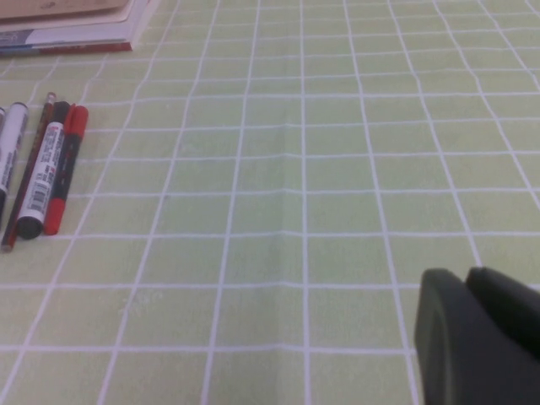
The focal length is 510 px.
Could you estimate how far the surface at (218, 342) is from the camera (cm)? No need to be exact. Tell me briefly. About 26 centimeters.
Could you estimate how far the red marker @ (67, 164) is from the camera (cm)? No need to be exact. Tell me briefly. About 37 centimeters.
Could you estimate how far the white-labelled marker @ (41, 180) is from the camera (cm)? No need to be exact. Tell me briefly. About 34 centimeters.
